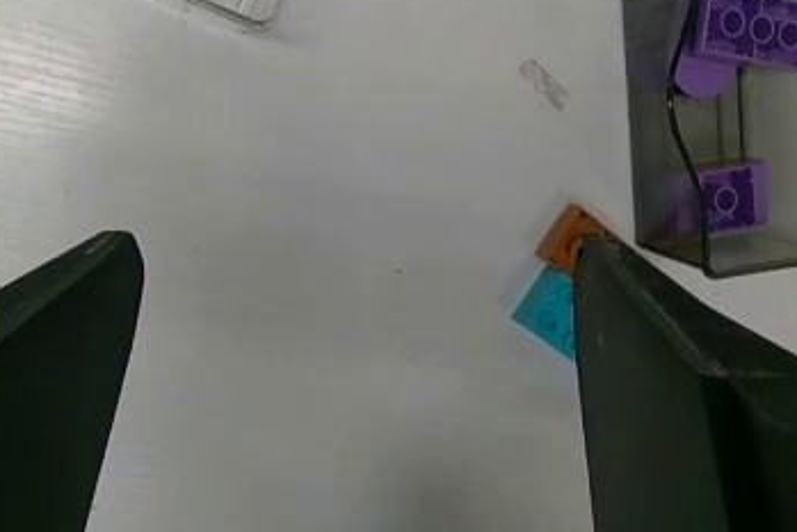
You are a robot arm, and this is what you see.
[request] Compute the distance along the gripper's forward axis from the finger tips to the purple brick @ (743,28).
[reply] 22.2 cm
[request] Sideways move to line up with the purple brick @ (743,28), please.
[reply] 17.3 cm right
